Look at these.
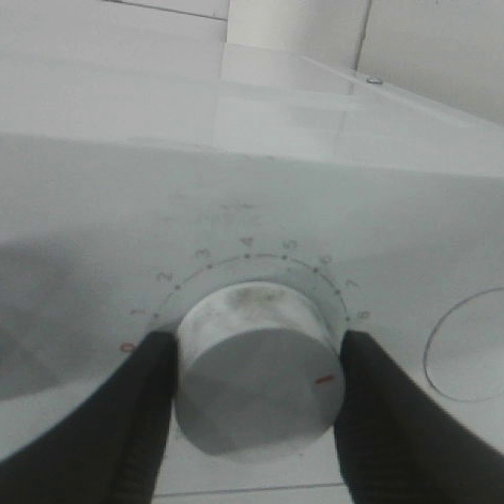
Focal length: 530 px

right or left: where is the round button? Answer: right
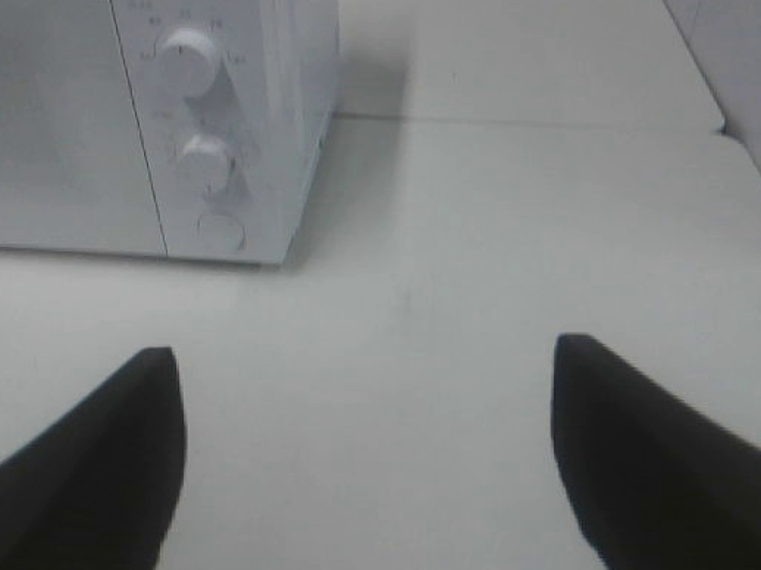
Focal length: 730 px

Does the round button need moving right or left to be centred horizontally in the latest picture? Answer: right
